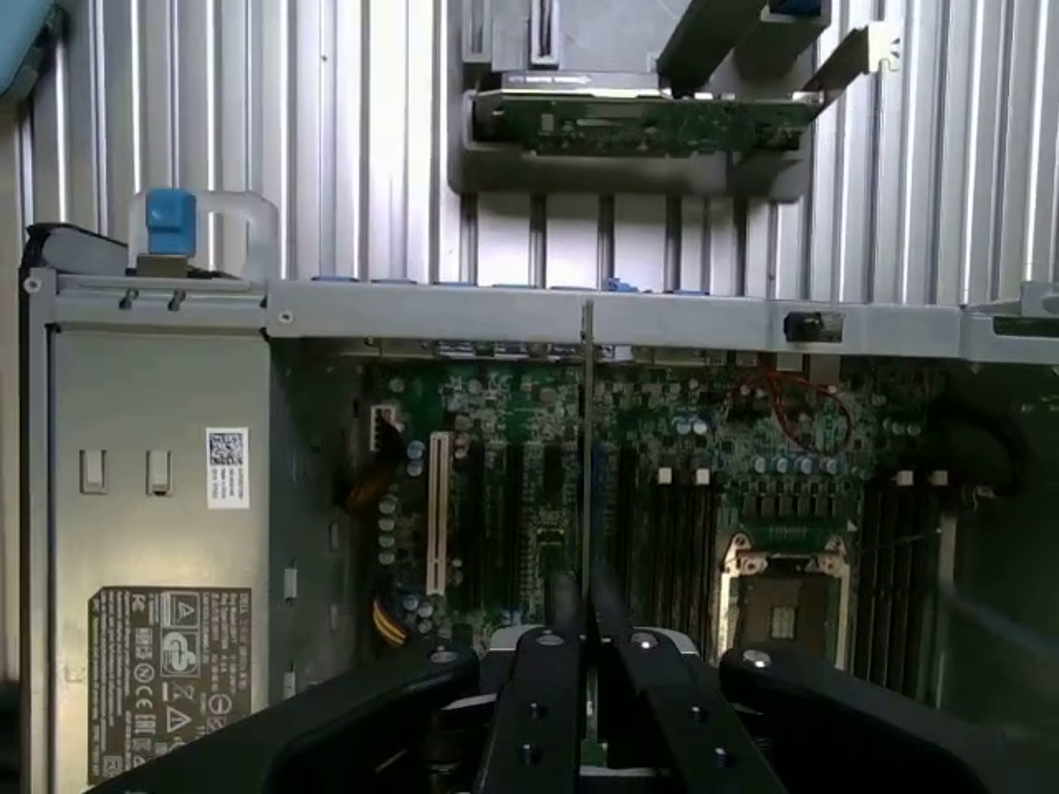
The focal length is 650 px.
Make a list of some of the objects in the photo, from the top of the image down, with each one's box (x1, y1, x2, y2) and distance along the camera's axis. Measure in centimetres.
metal computer chassis: [22, 270, 1059, 791]; 19.9 cm
green motherboard: [366, 352, 942, 650]; 36.0 cm

